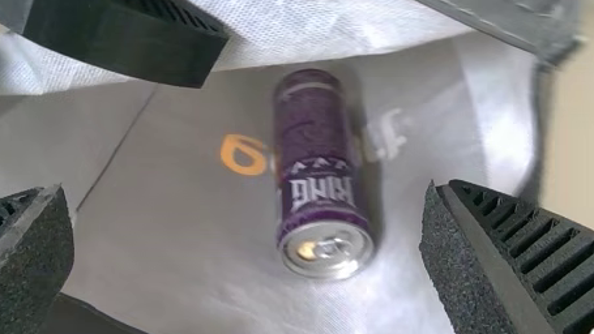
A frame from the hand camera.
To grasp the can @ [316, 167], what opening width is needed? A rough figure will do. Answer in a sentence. The can @ [316, 167] is roughly 5 cm across.
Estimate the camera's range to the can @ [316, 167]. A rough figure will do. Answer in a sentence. The range from the camera to the can @ [316, 167] is 31 cm.
